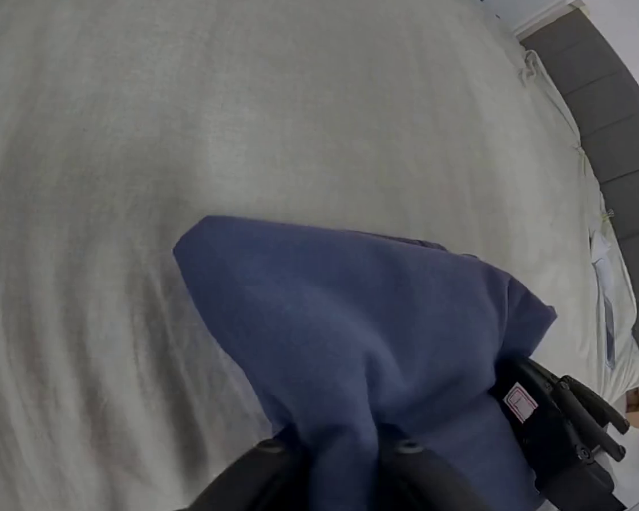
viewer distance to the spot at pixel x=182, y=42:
14 centimetres
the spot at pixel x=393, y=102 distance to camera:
23 centimetres
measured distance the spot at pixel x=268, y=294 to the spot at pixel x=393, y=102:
19 centimetres
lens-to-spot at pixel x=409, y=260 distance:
14 centimetres
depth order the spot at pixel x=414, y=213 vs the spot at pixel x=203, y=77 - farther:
The spot at pixel x=414, y=213
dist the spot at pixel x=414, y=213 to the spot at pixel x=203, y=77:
15 centimetres
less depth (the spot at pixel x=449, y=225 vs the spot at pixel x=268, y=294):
The spot at pixel x=268, y=294
